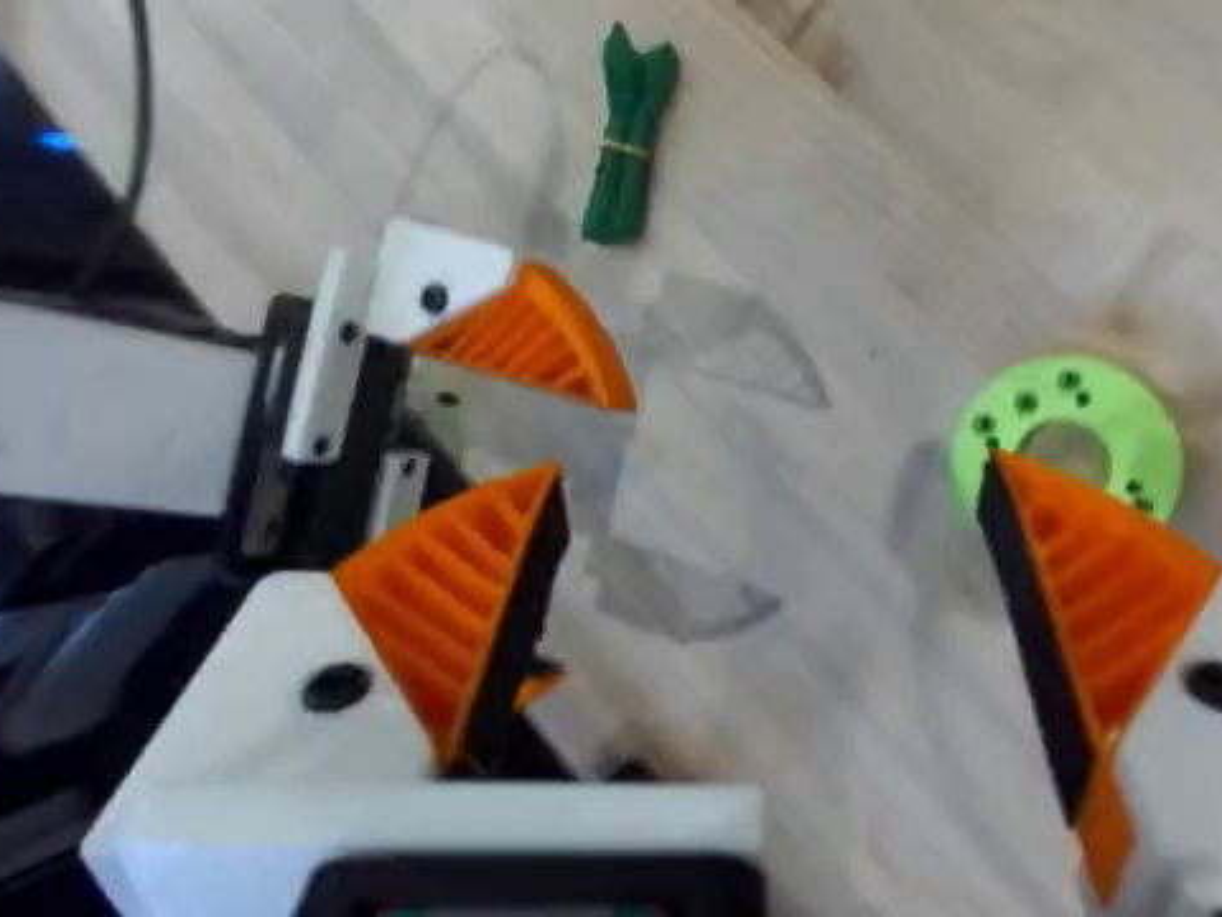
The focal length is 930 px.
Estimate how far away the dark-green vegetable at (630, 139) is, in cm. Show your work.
Physical span ≈ 8.9 cm
Endpoints: (618, 245), (641, 52)
Apparent span = √((641 − 618)² + (245 − 52)²) = 194 px
Depth = focal length × physical span / apparent span = 930 × 8.9 / 194 = 42.7 cm
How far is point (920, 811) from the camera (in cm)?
42.9
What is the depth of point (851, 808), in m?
0.444
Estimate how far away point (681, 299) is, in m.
0.461
